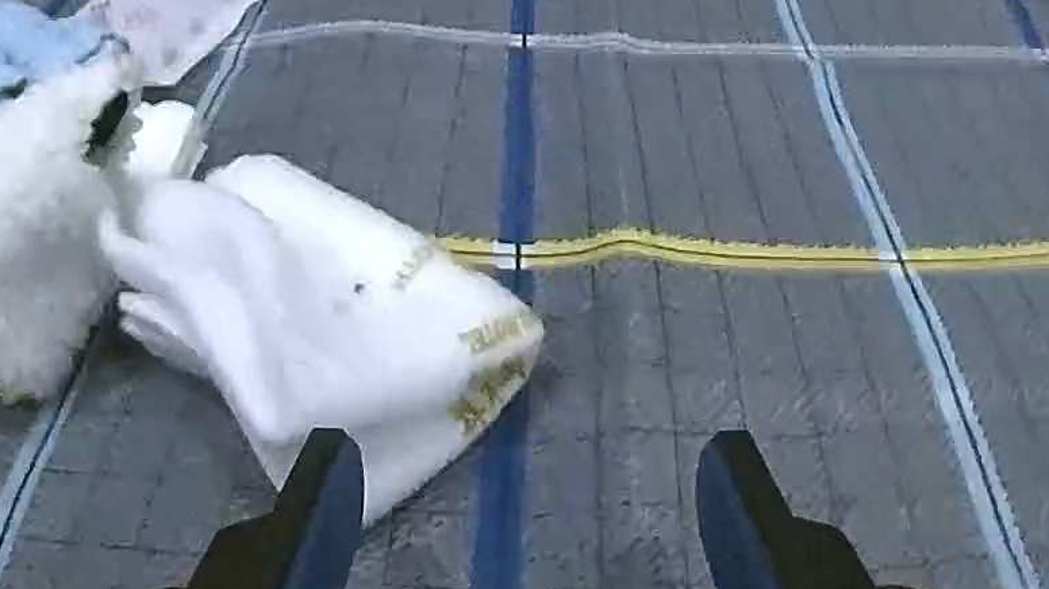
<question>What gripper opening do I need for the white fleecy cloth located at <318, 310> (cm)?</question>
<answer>7.6</answer>
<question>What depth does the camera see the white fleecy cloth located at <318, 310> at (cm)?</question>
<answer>14.7</answer>
